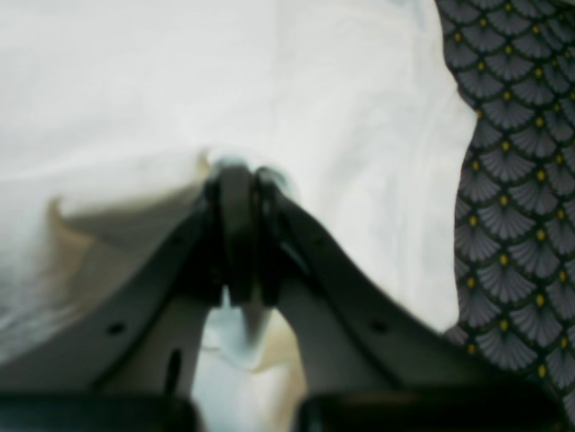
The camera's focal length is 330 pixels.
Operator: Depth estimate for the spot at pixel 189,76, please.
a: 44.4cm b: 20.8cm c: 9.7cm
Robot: b
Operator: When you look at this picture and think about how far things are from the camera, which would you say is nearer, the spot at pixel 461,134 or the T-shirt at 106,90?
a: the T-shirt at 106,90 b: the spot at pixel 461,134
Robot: a
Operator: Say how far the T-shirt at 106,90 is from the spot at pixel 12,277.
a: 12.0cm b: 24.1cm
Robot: a
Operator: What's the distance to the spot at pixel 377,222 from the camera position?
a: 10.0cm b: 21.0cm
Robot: b
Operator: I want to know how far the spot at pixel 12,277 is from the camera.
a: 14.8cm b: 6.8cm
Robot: a
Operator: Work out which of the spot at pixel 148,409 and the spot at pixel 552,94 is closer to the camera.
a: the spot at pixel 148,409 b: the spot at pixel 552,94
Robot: a
